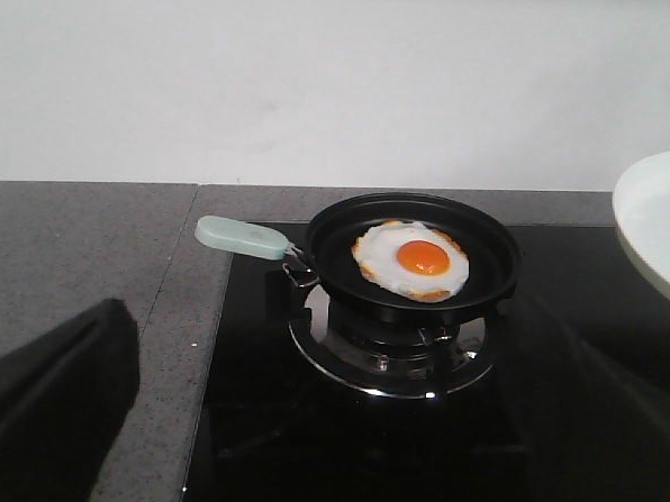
measured depth of the surface at [85, 281]: 51.5 cm
range to the surface at [33, 491]: 7.1 cm
the surface at [444, 3] camera depth: 58.5 cm
measured depth of the surface at [159, 30]: 58.9 cm
the surface at [99, 208] depth value: 63.0 cm
measured distance the surface at [99, 208] to the surface at [61, 247]: 8.3 cm
